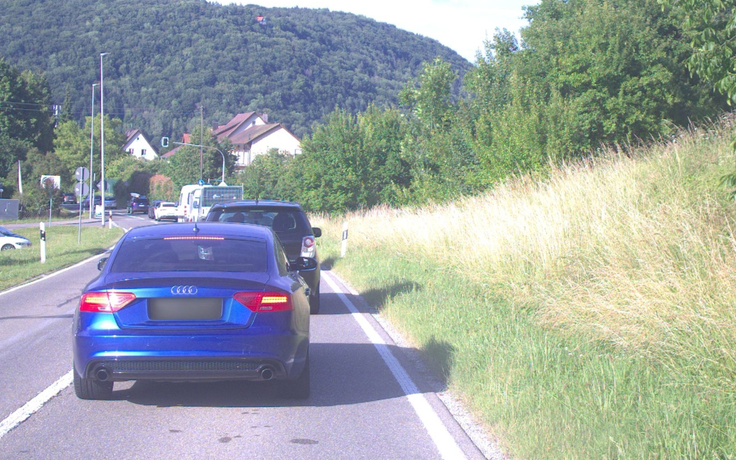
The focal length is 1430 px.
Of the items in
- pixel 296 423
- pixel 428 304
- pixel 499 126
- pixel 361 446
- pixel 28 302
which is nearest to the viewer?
pixel 361 446

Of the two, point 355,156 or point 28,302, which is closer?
point 28,302

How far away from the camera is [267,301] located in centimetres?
1030

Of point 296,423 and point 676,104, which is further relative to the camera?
point 676,104

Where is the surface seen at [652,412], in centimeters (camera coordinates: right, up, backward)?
(184, -117, -926)

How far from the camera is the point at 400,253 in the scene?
1351 inches

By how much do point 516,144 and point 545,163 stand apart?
37.2 inches

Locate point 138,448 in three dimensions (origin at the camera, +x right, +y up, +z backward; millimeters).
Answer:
(-1511, -1428, -9424)

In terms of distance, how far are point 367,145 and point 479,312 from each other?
61.6 m

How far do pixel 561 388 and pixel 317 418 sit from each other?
1884mm

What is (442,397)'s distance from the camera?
1167cm

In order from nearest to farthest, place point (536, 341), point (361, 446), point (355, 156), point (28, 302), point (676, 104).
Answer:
point (361, 446)
point (536, 341)
point (28, 302)
point (676, 104)
point (355, 156)

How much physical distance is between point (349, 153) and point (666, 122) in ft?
109

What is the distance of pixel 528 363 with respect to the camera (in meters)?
11.8

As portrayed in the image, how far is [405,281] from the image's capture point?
84.3ft

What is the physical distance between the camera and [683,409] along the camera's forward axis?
29.6 ft

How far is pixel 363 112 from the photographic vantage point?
7907 centimetres

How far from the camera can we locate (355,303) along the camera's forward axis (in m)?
22.5

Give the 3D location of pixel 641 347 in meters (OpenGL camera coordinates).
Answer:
(2.28, -0.97, -11.93)

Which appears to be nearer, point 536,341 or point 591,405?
point 591,405

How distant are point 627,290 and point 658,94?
109 feet

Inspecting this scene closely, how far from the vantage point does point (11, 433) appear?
9607mm

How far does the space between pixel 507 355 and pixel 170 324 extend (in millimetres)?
3515
